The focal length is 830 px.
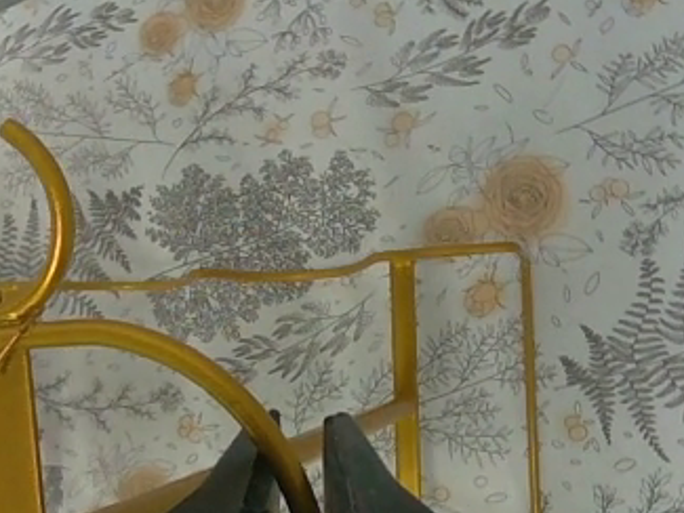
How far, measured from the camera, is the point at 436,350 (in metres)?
0.45

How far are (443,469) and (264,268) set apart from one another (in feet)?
0.50

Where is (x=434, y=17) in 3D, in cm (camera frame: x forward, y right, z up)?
(46.3, 5.0, 13.0)

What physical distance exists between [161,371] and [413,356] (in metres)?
0.16

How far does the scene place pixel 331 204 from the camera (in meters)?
0.47

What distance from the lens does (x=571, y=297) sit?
42.8 centimetres

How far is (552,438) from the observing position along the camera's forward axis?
42.3cm

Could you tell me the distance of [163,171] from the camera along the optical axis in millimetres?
504

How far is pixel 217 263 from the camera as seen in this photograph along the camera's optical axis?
0.49m

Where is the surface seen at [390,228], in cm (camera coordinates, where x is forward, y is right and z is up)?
(45.9, 2.6, 1.5)

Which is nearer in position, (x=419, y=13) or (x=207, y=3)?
(x=419, y=13)

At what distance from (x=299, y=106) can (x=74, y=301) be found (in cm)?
18.8

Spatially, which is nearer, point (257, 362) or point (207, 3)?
point (257, 362)

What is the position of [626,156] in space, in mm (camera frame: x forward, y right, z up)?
(427, 143, 50)

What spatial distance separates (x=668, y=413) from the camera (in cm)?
40.9

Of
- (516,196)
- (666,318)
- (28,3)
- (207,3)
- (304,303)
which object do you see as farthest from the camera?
(28,3)

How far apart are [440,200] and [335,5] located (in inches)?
5.13

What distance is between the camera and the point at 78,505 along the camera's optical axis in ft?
1.65

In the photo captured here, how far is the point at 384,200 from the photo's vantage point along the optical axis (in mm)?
462

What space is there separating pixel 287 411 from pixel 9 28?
317 mm

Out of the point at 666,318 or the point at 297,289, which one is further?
the point at 297,289

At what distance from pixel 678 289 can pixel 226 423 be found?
256mm

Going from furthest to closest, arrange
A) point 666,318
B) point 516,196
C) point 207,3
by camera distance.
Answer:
point 207,3 > point 516,196 > point 666,318
